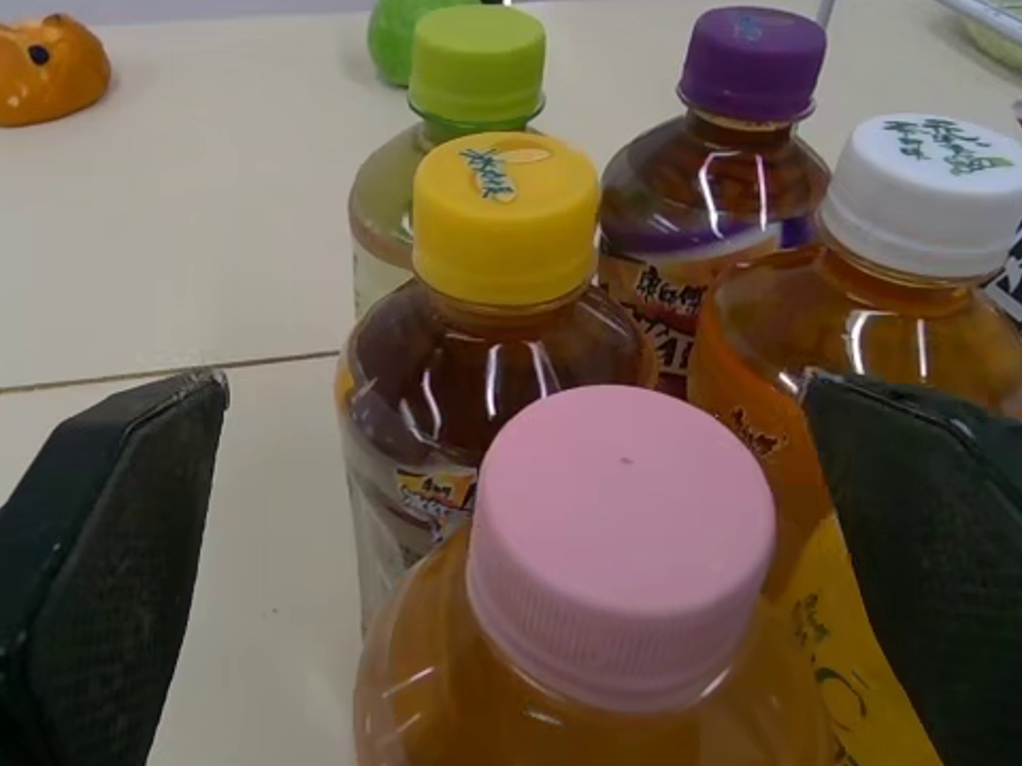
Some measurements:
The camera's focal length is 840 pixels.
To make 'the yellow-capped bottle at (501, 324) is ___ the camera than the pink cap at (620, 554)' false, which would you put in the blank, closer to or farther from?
closer to
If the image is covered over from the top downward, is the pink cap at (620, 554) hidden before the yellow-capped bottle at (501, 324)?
no
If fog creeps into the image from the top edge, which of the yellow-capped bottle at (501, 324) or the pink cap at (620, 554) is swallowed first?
the yellow-capped bottle
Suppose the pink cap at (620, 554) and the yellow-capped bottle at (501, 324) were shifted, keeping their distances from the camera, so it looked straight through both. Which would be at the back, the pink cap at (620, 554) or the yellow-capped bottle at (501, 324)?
the yellow-capped bottle
